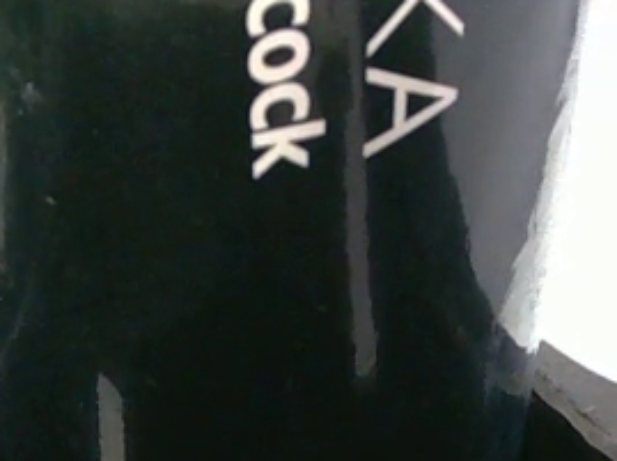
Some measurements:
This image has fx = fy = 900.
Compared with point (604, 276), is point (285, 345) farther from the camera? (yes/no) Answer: No.
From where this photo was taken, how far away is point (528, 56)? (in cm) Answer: 6.8 cm.
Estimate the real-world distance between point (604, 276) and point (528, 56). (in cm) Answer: 41.8 cm.
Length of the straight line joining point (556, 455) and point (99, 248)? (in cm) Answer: 5.5 cm.
